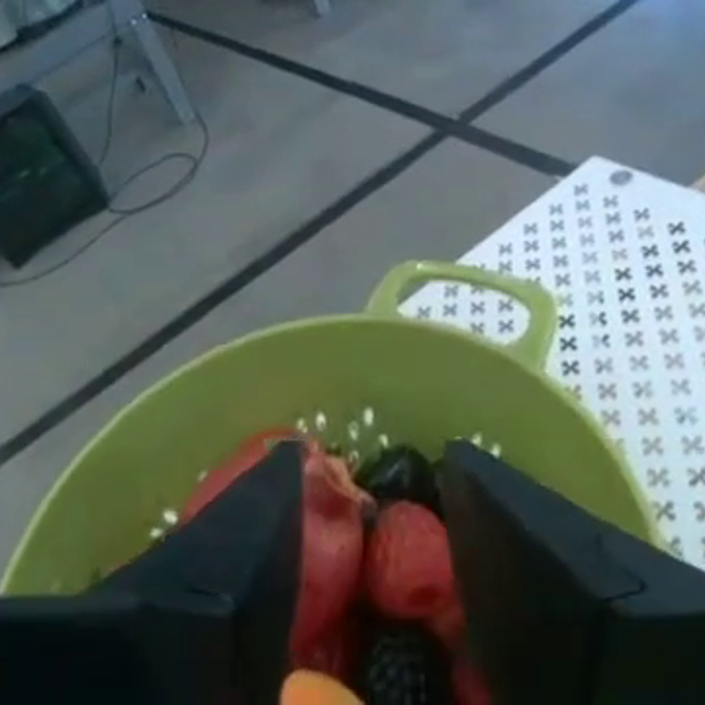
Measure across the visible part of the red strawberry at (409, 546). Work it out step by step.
Physical size: about 2.5 cm
Edges: (409, 502), (409, 617)
Apparent size = 617 - 502 = 115 px
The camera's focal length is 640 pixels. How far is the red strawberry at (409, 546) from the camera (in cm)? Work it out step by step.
Distance from the camera = focal length * physical size / apparent size = 640 * 2.5 / 115 = 13.9 cm
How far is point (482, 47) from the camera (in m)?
2.599
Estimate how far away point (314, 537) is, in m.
0.135
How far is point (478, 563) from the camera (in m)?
0.088
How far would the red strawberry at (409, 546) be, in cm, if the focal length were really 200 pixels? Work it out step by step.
Distance from the camera = focal length * physical size / apparent size = 200 * 2.5 / 115 = 4.3 cm
